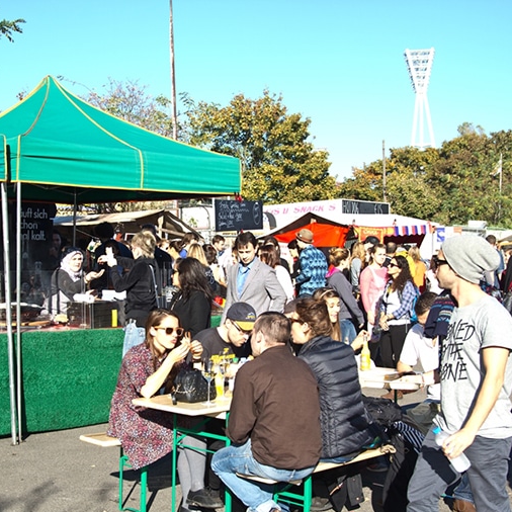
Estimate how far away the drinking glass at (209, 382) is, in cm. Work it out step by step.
Edge pixels: (205, 359), (212, 399)
Real size ≈ 28.4 cm
Size in pixels = √((212 - 205)² + (399 - 359)²) = 41 px
Focal length ≈ 780 px
Distance from the camera = focal length · real size / size in pixels = 780 · 28.4 / 41 = 540.3 cm
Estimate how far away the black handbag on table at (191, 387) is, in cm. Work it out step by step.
Edge pixels: (171, 393), (215, 393)
Real size ≈ 28.8 cm
Size in pixels = 215 - 171 = 44 px
Distance from the camera = focal length · real size / size in pixels = 780 · 28.8 / 44 = 510.5 cm
